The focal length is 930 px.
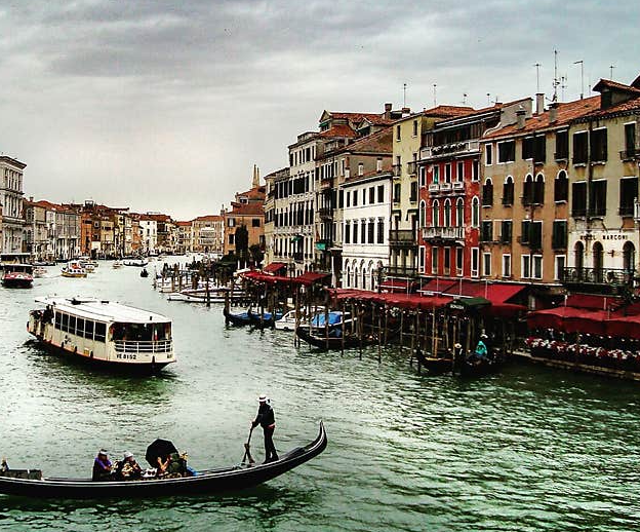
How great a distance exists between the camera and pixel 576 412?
75.5ft

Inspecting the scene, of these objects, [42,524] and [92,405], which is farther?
[92,405]

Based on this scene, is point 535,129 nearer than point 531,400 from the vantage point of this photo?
No

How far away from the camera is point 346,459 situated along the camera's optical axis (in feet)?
59.6

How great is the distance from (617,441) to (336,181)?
3703 centimetres

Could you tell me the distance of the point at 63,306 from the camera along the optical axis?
33.0 m

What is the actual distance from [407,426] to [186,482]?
7.83 meters

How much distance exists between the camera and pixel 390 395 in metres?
25.7

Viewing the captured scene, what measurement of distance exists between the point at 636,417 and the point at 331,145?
37.1m

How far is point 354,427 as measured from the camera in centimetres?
2123

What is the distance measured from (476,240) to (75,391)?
64.1 feet

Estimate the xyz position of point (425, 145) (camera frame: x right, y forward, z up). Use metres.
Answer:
(4.86, 43.66, 5.58)

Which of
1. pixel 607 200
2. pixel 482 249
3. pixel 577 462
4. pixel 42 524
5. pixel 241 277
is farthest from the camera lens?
pixel 241 277

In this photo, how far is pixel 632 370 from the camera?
27.5m

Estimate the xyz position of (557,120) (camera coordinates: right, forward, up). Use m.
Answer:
(8.65, 34.61, 5.28)

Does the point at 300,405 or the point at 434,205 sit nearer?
the point at 300,405

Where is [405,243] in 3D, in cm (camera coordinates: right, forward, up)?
(410, 4492, 105)

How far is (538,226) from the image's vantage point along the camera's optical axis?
34.8m

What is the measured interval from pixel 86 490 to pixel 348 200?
40.2m

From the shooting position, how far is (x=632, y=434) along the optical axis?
20.5 metres

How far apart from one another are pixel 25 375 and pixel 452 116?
2388 cm

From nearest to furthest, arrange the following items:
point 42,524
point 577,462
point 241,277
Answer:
point 42,524
point 577,462
point 241,277

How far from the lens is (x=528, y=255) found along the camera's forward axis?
3553cm
